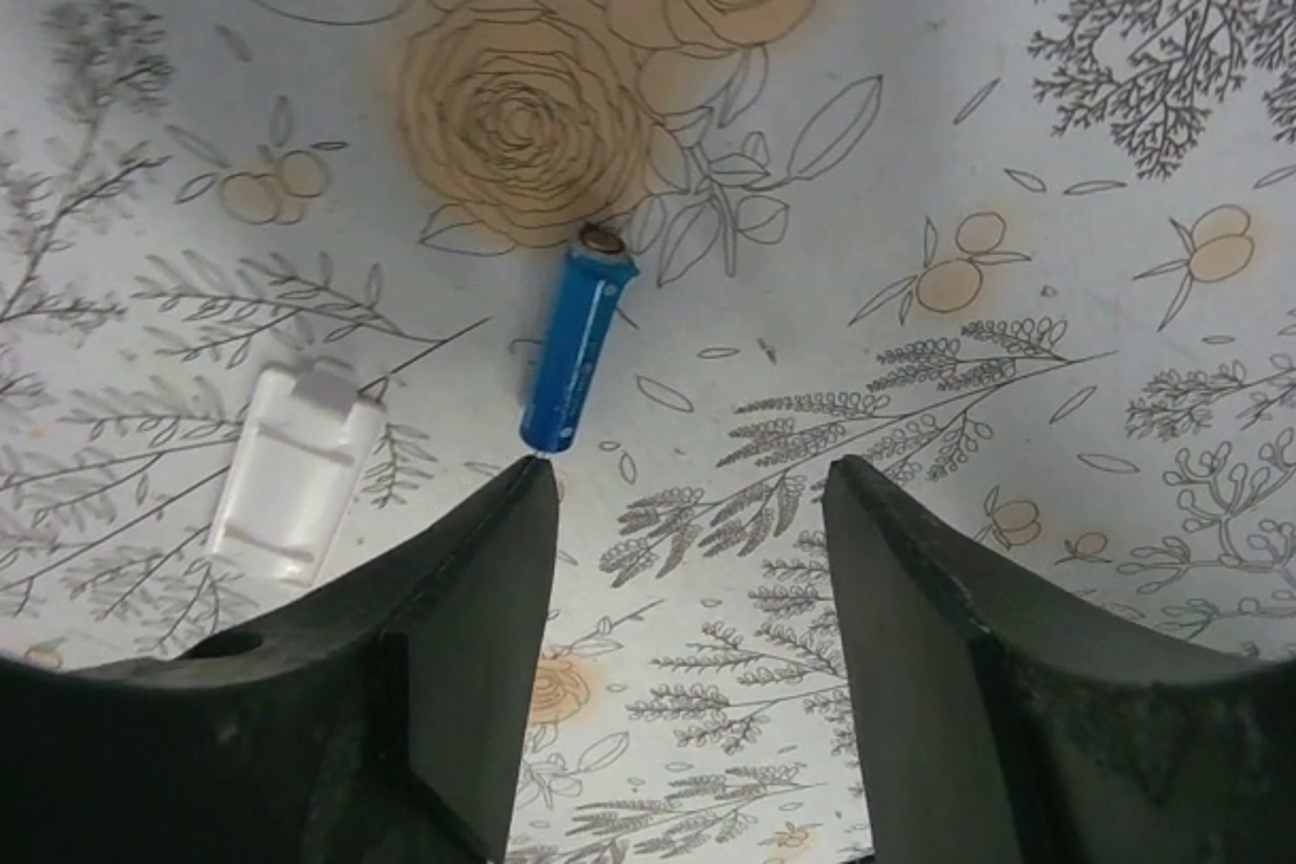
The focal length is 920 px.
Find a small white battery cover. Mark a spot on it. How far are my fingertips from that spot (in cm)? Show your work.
Where the fingertips would meet: at (689, 478), depth ≈ 14.9 cm
Small white battery cover: at (313, 427), depth ≈ 17.4 cm
Forward = object depth - fingertip depth = 17.4 - 14.9 = 2.5 cm
Right of the fingertips ≈ -7.2 cm
Down from the fingertips ≈ -0.6 cm
Distance = sqrt(forward^2 + right^2 + down^2) = sqrt(2.5^2 + (-7.2)^2 + (-0.6)^2) = 7.6 cm
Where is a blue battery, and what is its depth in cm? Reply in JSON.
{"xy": [595, 268], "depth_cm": 15.0}
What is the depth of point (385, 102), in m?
0.142
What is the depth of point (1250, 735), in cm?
4.1
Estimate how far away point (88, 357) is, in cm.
16.7
